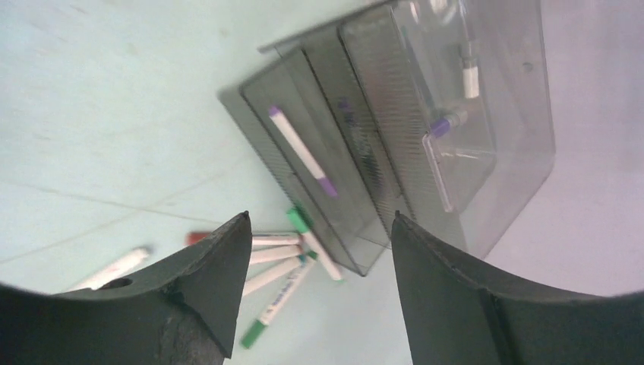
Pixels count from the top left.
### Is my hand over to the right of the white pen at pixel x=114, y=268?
yep

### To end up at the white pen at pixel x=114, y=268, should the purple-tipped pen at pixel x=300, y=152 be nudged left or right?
left

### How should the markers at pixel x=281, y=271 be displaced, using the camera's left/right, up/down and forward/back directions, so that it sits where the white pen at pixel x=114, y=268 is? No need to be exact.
123 mm to the left, then 26 mm up, then 90 mm back

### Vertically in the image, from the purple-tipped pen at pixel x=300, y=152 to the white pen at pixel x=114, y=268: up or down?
down

